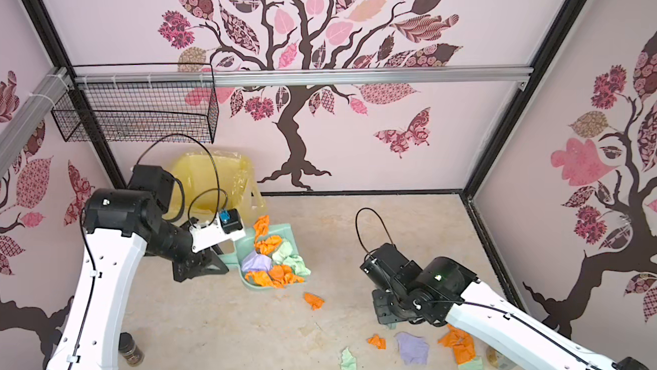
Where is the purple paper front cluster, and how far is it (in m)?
(414, 350), 0.892 m
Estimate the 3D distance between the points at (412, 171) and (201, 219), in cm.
75.7
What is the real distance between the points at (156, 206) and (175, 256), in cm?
10.7
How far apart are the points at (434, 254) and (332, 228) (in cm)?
31.3
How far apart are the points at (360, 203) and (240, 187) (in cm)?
50.1
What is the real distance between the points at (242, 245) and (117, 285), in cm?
32.4
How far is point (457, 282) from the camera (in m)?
0.514
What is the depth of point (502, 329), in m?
0.463
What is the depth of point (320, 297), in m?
0.981
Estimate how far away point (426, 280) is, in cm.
51.8
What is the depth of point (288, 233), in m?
0.756
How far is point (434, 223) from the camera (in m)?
1.157
